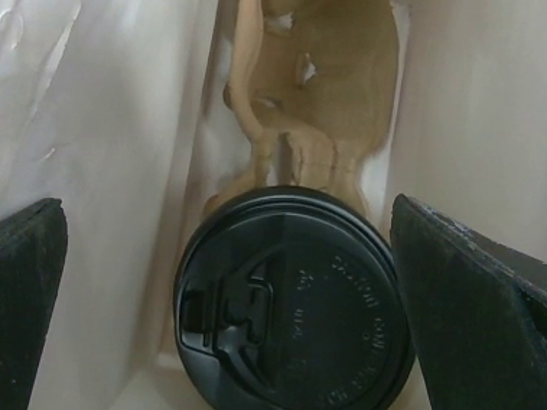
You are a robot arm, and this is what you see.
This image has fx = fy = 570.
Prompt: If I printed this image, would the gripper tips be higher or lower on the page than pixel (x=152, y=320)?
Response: The gripper tips are higher in the image.

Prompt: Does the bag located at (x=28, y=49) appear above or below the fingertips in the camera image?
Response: In the camera image, the bag located at (x=28, y=49) is above the fingertips.

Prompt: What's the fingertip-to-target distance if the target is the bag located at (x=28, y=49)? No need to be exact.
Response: The gap between the jaw tips and the bag located at (x=28, y=49) is about 0.06 meters.

